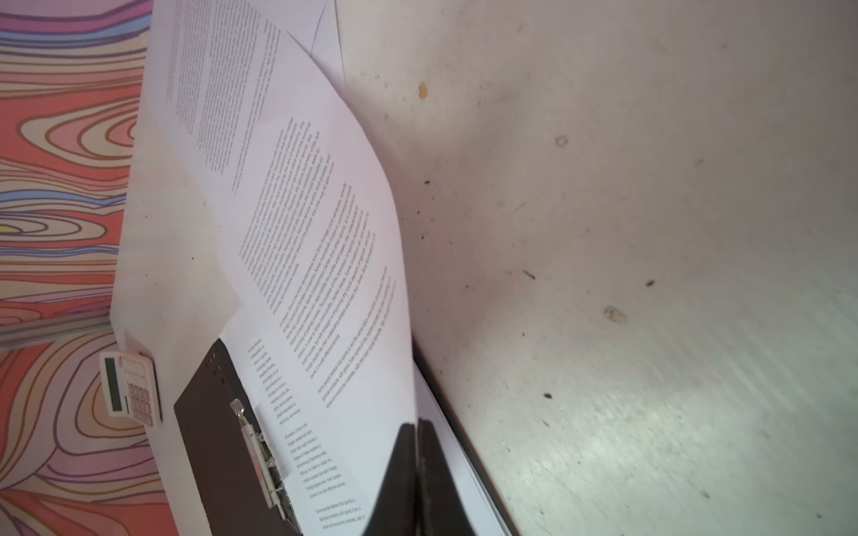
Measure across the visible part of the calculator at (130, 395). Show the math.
Actual size ≈ 12.0 cm
Edges: (126, 352), (133, 419)
Size in the image = √((133 − 126)² + (419 − 352)²) = 67 px
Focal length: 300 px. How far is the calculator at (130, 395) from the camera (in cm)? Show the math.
Depth = focal length × actual size ÷ size in the image = 300 × 12.0 ÷ 67 = 53.7 cm
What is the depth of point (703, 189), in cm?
10.3
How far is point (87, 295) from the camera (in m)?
0.65
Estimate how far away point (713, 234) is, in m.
0.10
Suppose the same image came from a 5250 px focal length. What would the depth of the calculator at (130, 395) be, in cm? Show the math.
Depth = focal length × actual size ÷ size in the image = 5250 × 12.0 ÷ 67 = 940.3 cm
